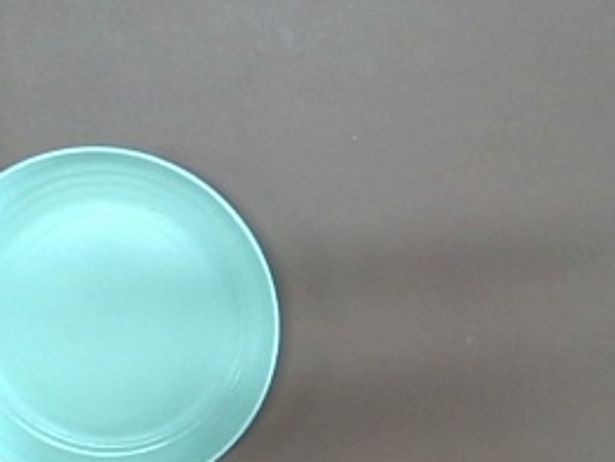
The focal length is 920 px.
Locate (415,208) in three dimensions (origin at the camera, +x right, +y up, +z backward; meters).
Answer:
(0.061, 0.012, -0.520)

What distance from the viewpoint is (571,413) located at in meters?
0.535

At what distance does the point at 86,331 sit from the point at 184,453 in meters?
0.090

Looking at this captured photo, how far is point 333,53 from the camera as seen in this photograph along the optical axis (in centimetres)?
51.0

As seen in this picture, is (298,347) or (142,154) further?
(298,347)

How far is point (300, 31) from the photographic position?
0.508 meters

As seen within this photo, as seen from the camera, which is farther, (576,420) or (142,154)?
(576,420)

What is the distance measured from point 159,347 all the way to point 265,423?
77 mm

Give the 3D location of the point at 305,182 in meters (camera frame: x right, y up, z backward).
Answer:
(-0.002, 0.027, -0.517)

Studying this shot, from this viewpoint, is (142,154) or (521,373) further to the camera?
(521,373)

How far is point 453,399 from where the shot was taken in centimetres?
53.2

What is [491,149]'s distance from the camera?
20.38 inches

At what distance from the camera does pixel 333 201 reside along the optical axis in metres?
0.518

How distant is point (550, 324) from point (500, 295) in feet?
0.110

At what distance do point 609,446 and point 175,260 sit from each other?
0.906ft

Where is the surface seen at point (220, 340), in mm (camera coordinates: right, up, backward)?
(-50, -63, -516)

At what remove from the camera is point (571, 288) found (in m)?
0.527

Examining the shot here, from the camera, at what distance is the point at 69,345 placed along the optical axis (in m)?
0.518

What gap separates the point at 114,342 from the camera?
518 millimetres

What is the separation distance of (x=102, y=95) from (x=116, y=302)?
0.117 m

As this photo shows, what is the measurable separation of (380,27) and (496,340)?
18.9 centimetres
